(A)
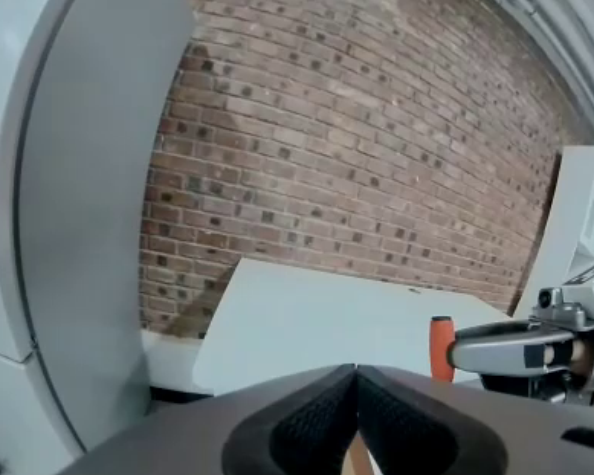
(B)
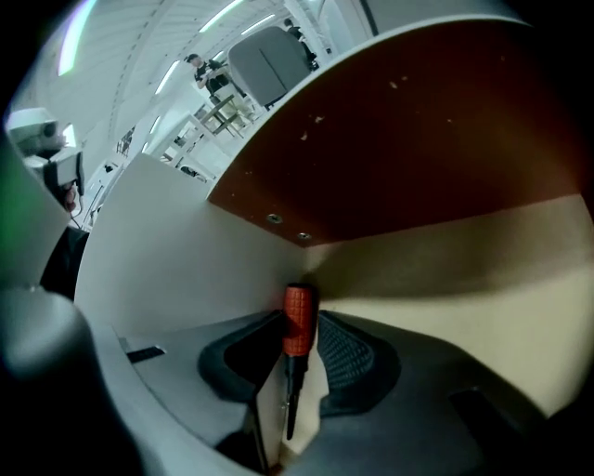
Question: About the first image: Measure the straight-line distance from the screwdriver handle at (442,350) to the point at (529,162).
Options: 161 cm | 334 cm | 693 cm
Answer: 161 cm

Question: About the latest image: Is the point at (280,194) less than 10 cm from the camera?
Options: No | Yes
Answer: Yes

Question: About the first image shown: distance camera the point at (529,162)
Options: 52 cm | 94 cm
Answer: 94 cm

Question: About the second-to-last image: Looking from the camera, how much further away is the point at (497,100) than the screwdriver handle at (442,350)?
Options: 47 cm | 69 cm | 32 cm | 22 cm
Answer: 69 cm

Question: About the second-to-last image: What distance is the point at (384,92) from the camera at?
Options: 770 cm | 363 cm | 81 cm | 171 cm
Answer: 81 cm

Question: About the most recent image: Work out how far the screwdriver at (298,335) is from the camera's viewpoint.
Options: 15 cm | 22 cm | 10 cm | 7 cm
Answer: 10 cm

